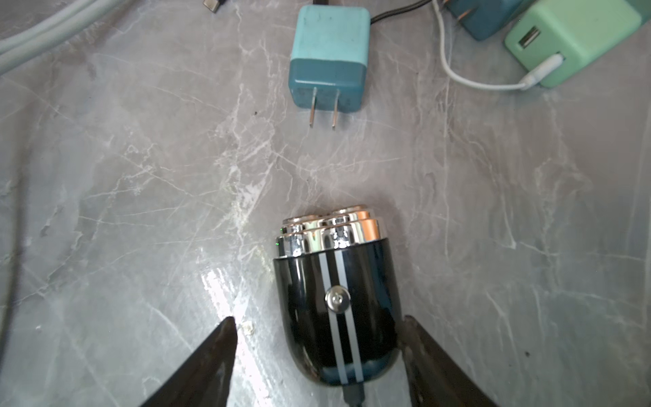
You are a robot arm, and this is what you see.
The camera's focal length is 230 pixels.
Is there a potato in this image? no
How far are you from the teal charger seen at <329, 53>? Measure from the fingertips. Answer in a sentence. From the end effector fingertips to the teal charger seen at <329, 53> it is 0.124 m.
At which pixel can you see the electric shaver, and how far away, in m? <338, 299>, 0.095 m
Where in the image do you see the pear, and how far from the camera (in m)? There isn't a pear in this view.
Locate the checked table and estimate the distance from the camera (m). I don't see the checked table anywhere in the frame.
